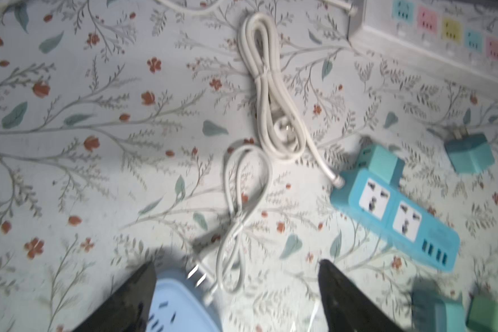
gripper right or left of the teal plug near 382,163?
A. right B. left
B
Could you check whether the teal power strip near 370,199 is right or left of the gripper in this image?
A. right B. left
A
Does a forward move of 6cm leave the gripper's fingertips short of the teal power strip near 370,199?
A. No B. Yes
B
